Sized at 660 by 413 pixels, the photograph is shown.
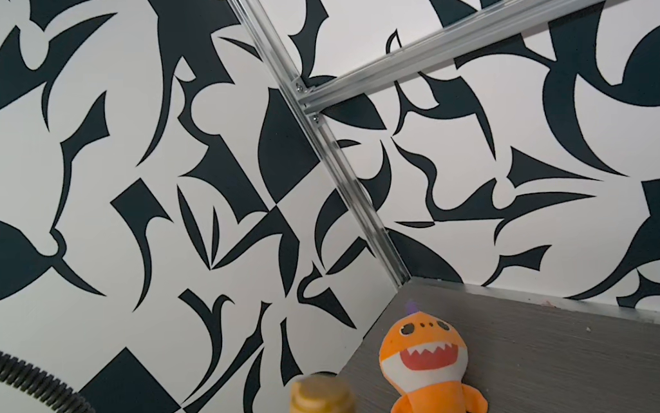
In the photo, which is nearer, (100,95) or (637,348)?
(637,348)

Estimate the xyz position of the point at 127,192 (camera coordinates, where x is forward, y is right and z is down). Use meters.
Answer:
(0.647, -0.307, -0.019)

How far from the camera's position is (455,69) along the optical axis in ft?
1.892

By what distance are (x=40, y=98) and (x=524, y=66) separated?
0.628 meters

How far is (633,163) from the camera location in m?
0.499

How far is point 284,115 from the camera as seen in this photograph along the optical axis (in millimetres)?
810

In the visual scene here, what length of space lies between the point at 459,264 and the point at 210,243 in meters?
0.453

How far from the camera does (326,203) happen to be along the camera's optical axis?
2.828 ft

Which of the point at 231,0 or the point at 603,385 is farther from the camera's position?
the point at 231,0

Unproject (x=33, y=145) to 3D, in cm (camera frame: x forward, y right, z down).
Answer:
(58.1, -40.3, -7.8)

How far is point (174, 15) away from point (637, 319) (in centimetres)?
79.0

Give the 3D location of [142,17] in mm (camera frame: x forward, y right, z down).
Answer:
(668, -290, -273)

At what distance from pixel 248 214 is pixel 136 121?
228 millimetres

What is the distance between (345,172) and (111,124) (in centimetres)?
42.4

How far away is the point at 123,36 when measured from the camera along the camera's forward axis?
2.138ft

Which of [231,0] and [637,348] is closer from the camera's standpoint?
[637,348]

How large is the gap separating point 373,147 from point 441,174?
137mm

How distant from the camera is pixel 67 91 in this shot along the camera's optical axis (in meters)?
0.605

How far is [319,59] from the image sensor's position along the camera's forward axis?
0.735 meters

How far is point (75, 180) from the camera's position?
60.9cm

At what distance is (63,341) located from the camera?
596 mm

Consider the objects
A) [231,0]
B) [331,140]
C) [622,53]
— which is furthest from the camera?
[331,140]

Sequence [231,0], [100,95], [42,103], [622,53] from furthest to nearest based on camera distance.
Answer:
[231,0] > [100,95] > [42,103] > [622,53]
